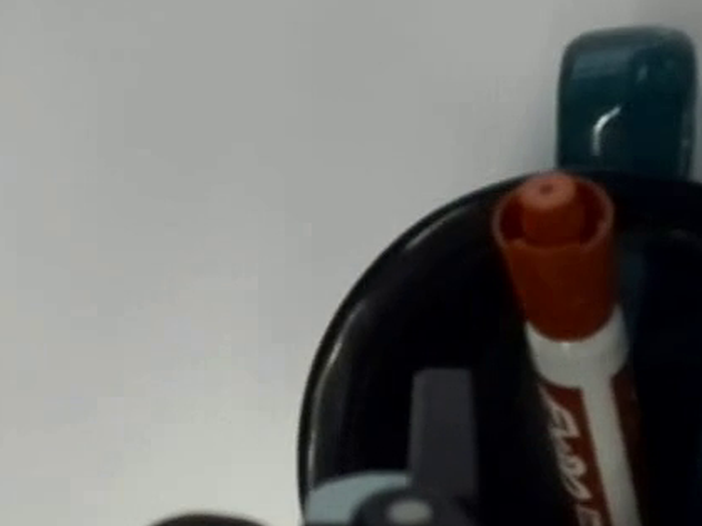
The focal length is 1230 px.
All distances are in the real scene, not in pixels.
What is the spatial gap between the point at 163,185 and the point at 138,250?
0.018 metres

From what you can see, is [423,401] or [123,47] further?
[123,47]

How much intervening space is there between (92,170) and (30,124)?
0.83 inches

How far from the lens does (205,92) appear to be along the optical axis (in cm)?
32.3

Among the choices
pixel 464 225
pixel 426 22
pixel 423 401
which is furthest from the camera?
pixel 426 22

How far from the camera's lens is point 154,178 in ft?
1.069

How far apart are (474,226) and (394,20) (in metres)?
0.113

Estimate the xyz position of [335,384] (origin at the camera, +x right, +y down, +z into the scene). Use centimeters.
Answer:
(-0.3, 2.2, 22.0)

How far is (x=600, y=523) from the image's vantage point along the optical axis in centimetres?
24.2

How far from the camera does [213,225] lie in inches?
12.68

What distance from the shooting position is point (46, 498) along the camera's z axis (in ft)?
1.086

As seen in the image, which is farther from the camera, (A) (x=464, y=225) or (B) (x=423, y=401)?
(A) (x=464, y=225)

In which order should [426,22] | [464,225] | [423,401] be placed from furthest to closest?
1. [426,22]
2. [464,225]
3. [423,401]

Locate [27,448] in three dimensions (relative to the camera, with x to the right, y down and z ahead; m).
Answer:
(-0.086, 0.050, 0.332)

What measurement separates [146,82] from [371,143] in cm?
6.2

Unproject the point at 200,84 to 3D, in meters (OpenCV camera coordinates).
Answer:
(-0.039, -0.046, 0.324)

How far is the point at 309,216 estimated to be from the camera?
31.7 cm

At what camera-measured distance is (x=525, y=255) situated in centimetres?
19.2

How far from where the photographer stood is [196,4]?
32.4cm

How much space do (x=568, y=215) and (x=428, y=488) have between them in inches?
2.89

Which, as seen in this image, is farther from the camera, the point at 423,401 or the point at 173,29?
the point at 173,29

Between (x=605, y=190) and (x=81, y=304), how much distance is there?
0.170m

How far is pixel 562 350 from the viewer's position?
0.681 feet
